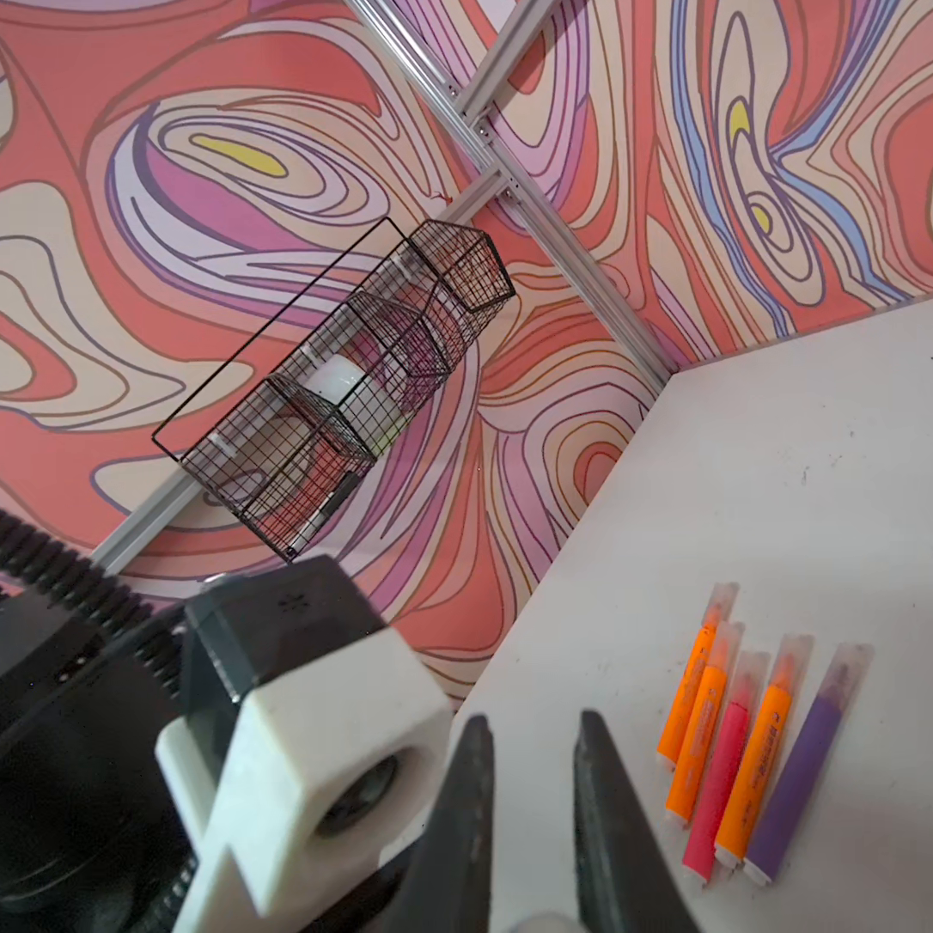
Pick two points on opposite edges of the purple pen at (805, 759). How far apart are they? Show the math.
Actual span ≈ 13.8 cm
Opposite edges: (754, 879), (855, 644)
Apparent span = √((855 - 754)² + (879 - 644)²) = 256 px
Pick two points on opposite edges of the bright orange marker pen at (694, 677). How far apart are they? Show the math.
Actual span ≈ 13.9 cm
Opposite edges: (663, 765), (728, 583)
Apparent span = √((728 - 663)² + (765 - 583)²) = 193 px
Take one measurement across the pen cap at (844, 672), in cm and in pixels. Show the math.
Actual span ≈ 4.1 cm
Opposite edges: (830, 703), (858, 643)
Apparent span = √((858 - 830)² + (703 - 643)²) = 66 px
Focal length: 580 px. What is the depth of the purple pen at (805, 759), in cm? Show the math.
Distance = focal length × actual span / apparent span = 580 × 13.8 / 256 = 31.3 cm
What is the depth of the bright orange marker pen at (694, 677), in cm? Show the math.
Distance = focal length × actual span / apparent span = 580 × 13.9 / 193 = 41.8 cm
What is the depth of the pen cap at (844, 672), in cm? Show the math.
Distance = focal length × actual span / apparent span = 580 × 4.1 / 66 = 36.0 cm
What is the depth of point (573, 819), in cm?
7.0
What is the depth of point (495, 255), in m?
0.632
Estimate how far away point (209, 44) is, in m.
0.672
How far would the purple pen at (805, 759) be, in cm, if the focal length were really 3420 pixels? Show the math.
Distance = focal length × actual span / apparent span = 3420 × 13.8 / 256 = 184.4 cm
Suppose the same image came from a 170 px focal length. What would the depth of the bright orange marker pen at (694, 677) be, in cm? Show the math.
Distance = focal length × actual span / apparent span = 170 × 13.9 / 193 = 12.2 cm
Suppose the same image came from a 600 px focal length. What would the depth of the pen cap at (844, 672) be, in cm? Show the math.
Distance = focal length × actual span / apparent span = 600 × 4.1 / 66 = 37.3 cm
